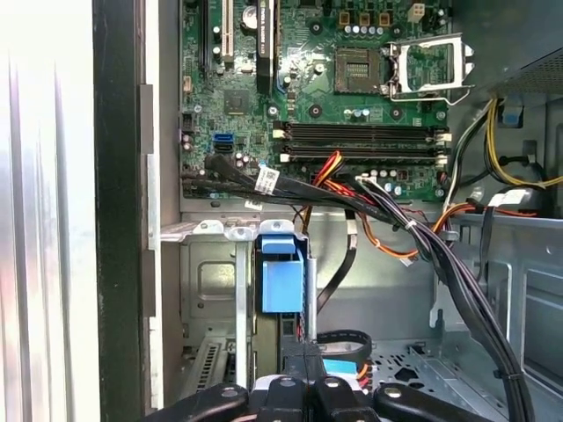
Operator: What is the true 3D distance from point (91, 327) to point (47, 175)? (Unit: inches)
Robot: 5.8in
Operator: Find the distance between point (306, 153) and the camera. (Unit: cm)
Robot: 30.4cm
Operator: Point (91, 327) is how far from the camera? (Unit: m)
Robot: 0.326m
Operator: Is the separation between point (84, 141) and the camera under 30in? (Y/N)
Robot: Y
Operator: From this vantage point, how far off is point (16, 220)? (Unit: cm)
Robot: 31.8cm
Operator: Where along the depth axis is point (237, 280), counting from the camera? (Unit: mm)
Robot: 180mm
